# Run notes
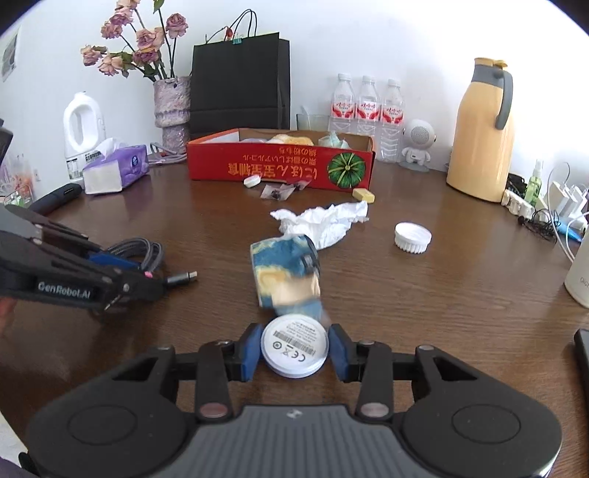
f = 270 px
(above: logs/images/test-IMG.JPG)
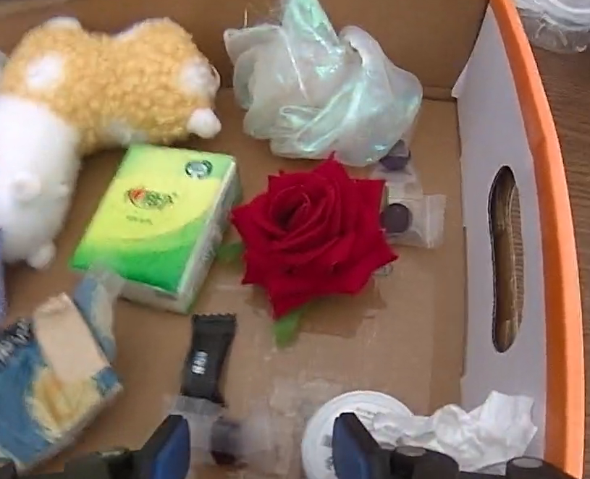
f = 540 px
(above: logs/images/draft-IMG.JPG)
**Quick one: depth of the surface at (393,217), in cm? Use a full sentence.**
The surface at (393,217) has a depth from the camera of 20.8 centimeters.

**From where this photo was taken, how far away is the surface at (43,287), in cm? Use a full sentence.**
By my estimate, the surface at (43,287) is 21.2 centimeters from the camera.

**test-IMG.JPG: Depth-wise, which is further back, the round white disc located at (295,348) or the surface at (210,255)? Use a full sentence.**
Of the round white disc located at (295,348) and the surface at (210,255), the one sitting further away is the surface at (210,255).

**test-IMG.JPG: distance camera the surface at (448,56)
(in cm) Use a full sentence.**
By my estimate, the surface at (448,56) is 47.1 centimeters from the camera.

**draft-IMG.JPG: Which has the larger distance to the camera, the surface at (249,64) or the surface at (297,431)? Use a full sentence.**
From the camera's viewpoint, the farther of the surface at (249,64) and the surface at (297,431) is the surface at (249,64).

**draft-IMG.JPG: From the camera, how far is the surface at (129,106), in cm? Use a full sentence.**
Measured from the camera, the surface at (129,106) is 21.3 centimeters away.

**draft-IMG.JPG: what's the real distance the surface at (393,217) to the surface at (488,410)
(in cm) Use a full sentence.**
The direct distance between the surface at (393,217) and the surface at (488,410) works out to 9.8 centimeters.

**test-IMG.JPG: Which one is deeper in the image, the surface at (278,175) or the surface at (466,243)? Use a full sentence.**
Of the surface at (466,243) and the surface at (278,175), the one sitting further away is the surface at (278,175).

